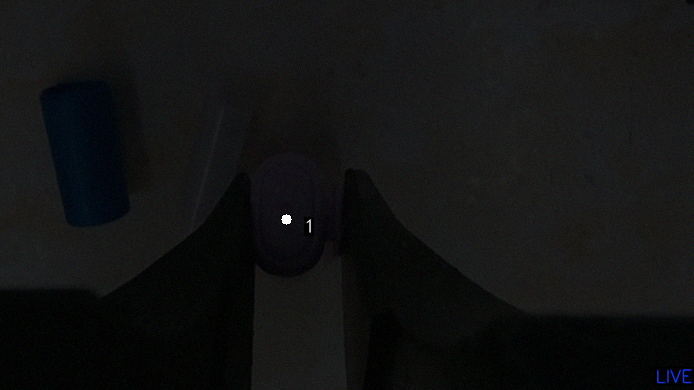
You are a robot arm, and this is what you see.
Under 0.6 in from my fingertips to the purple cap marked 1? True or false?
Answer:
false
